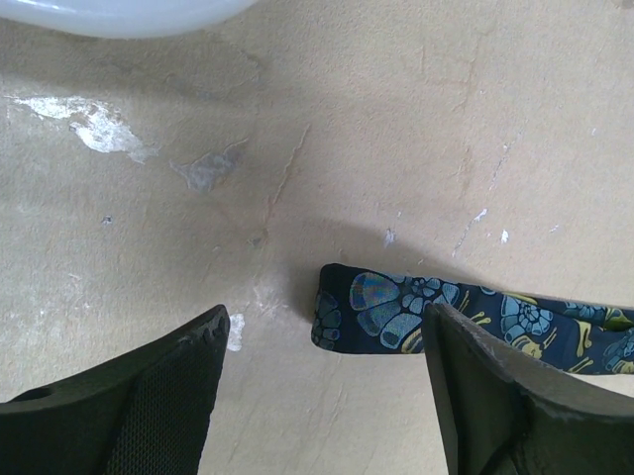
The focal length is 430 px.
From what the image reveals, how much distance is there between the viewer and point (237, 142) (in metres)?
0.172

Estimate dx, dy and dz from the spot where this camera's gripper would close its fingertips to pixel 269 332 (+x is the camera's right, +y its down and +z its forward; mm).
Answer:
(-27, 17, 46)

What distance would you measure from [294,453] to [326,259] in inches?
3.99

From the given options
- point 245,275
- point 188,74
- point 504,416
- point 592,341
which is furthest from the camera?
point 592,341

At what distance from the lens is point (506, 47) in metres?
0.199

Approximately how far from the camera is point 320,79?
0.577 feet

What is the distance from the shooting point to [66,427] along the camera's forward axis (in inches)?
2.64

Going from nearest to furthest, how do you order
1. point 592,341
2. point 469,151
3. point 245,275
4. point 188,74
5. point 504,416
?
point 504,416 → point 188,74 → point 245,275 → point 469,151 → point 592,341

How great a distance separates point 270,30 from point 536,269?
0.189 m

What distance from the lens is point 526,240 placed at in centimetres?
23.0

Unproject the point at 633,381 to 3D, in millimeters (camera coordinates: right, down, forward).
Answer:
(236, 107, 293)

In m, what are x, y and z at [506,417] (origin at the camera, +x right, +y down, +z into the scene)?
(0.037, 0.035, 0.080)

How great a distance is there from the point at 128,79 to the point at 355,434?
194mm

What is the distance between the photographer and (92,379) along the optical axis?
8.7 centimetres

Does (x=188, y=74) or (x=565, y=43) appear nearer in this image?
(x=188, y=74)

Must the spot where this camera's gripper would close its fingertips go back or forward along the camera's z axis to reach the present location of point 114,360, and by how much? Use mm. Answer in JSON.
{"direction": "back", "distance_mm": 49}

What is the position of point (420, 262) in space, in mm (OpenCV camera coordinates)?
(52, 13, 211)

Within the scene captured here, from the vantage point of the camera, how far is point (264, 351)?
0.642 ft

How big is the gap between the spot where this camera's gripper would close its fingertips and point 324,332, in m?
0.042

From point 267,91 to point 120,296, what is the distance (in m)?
0.099

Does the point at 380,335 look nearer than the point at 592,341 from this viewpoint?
Yes

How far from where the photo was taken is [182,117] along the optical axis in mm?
164

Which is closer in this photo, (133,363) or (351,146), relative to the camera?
(133,363)

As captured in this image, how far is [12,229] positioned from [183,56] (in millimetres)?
85

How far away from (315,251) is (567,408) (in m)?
0.139

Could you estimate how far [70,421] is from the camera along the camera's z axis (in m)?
0.068

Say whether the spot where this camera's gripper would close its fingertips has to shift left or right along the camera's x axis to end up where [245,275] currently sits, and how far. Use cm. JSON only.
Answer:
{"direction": "left", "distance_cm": 3.6}
